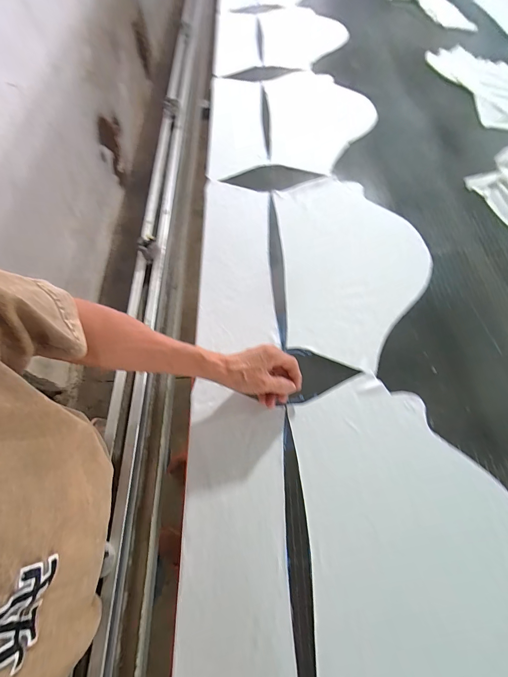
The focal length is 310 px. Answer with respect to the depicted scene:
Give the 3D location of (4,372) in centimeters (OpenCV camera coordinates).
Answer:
(-17.0, 2.3, 21.0)

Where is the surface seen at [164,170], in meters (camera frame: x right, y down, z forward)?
(-0.219, -0.409, 0.749)

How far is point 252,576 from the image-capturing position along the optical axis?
389mm

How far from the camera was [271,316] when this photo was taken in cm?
56.7

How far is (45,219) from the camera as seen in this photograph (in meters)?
1.116

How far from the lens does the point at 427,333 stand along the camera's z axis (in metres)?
0.537

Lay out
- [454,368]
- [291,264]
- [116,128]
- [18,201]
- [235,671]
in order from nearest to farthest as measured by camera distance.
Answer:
1. [235,671]
2. [454,368]
3. [291,264]
4. [18,201]
5. [116,128]

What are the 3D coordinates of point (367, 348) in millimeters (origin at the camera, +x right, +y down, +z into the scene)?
(193, 16, 526)

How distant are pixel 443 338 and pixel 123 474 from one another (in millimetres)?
556

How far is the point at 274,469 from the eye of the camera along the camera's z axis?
446 millimetres

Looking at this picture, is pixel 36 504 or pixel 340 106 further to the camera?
pixel 340 106

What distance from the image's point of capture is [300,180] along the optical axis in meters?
0.738

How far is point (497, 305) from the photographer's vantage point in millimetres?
571

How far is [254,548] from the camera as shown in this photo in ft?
1.314

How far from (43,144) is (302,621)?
5.019 ft

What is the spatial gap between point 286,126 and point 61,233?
940 millimetres

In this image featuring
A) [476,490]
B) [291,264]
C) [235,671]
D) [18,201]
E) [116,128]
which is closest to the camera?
[235,671]

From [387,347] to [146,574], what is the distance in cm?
48.6

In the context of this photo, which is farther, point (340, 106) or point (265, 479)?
point (340, 106)

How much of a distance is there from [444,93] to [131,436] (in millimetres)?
1225

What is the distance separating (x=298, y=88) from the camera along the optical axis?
3.308 ft

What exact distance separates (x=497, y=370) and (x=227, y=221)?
59.1 cm

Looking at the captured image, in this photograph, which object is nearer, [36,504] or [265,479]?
[36,504]
